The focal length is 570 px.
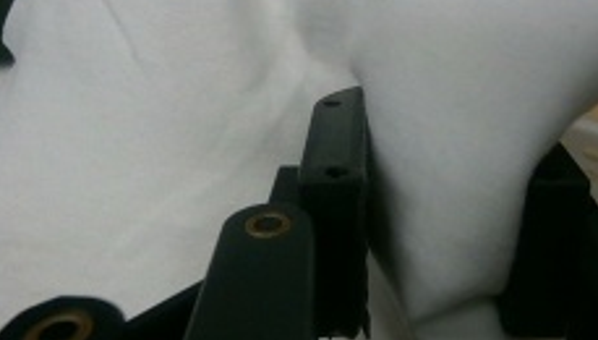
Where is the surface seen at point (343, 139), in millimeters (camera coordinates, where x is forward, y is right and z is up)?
(86, 7, 5)

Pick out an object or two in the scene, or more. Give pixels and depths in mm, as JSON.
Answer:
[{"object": "pillow", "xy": [202, 61], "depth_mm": 136}]

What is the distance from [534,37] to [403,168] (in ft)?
0.090

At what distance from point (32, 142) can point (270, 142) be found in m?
0.063

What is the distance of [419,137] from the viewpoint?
8.5 cm

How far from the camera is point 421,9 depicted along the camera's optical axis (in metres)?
0.083

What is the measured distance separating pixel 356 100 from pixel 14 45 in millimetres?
106

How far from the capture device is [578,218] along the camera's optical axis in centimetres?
7.6

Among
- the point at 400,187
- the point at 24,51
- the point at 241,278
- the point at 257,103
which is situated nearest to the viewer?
the point at 241,278

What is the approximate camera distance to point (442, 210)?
0.269 ft

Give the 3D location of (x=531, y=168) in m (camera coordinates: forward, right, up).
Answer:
(0.077, 0.033, 0.000)

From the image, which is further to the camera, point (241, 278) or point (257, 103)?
point (257, 103)

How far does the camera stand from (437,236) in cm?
8.3

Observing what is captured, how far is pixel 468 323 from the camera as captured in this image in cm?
8.5

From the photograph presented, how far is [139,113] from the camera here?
142 mm

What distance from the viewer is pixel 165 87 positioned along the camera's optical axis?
5.49 inches

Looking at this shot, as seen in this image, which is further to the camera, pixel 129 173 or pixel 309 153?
pixel 129 173

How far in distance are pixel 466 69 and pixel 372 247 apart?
3.4cm
